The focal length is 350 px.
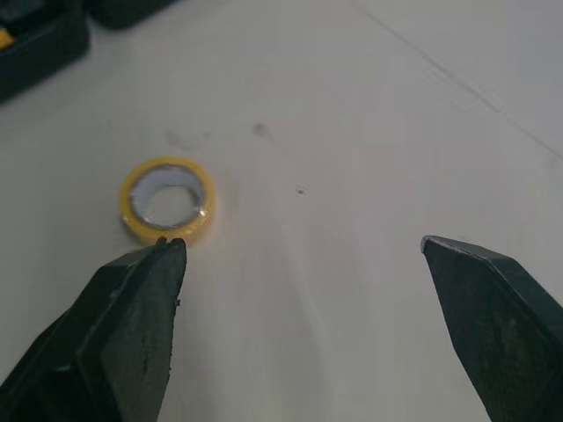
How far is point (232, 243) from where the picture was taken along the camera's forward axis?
18.3 centimetres

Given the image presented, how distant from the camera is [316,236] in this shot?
19.0cm

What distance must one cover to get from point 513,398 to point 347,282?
11.7cm

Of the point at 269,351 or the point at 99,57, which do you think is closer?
the point at 269,351

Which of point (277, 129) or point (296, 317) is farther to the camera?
point (277, 129)

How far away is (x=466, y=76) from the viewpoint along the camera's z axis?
0.259 m

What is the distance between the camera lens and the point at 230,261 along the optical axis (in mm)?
179

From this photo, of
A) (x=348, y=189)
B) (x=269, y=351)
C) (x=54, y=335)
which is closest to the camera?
(x=54, y=335)

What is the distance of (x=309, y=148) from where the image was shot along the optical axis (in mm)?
213

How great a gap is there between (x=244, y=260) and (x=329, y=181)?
69 millimetres

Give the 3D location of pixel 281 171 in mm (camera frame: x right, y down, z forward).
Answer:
(0, -24, 204)

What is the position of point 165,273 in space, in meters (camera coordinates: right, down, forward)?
(-0.028, 0.015, 0.084)

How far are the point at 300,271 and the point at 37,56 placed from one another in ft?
0.621

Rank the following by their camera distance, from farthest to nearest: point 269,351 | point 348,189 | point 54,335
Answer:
1. point 348,189
2. point 269,351
3. point 54,335

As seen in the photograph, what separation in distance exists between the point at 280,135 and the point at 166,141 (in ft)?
0.222

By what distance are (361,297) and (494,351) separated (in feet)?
0.362

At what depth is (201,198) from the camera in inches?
7.38

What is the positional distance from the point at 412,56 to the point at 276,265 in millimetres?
194

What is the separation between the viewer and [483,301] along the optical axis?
7.1 cm

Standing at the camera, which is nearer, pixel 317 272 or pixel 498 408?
pixel 498 408

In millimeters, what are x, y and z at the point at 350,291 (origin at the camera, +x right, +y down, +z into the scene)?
(36, 41, 179)

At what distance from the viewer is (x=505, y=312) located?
0.065 meters

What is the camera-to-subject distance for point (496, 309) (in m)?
0.067
